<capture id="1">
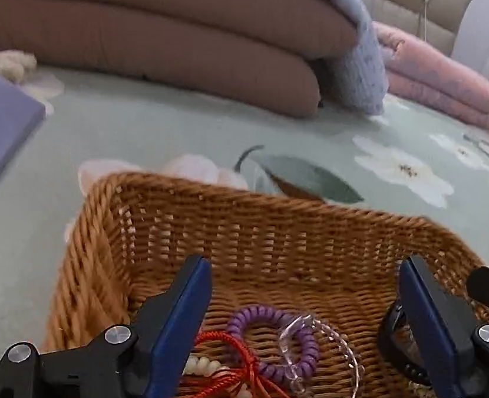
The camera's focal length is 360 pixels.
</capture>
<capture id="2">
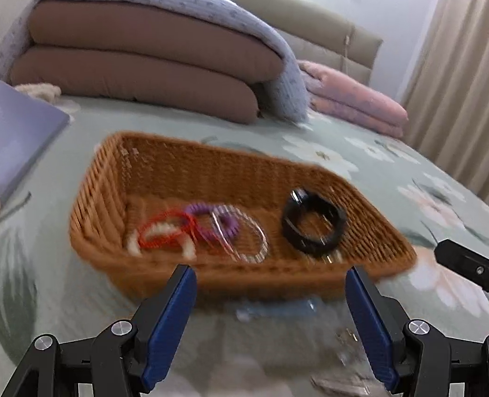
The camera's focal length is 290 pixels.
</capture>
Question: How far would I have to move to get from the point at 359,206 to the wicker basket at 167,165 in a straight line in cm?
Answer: 22.2

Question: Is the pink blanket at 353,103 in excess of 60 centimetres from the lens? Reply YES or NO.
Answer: YES

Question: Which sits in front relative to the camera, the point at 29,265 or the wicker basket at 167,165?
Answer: point at 29,265

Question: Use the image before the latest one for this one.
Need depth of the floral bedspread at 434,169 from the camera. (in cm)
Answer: 61.5

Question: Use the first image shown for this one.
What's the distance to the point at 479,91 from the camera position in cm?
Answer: 119.0

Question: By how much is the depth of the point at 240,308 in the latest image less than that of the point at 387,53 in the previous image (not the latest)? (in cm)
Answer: 97.1

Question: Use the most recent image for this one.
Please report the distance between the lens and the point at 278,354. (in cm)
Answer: 18.9

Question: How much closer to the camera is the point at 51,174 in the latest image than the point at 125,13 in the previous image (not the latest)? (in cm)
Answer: 18.5

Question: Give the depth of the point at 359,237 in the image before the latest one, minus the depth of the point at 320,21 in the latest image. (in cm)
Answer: -132.8

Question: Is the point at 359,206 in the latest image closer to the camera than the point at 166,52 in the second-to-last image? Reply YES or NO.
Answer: YES

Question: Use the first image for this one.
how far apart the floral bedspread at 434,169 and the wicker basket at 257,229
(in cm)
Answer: 51.2

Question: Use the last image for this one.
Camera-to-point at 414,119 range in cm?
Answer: 197.3

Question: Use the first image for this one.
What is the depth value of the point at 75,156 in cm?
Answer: 32.9

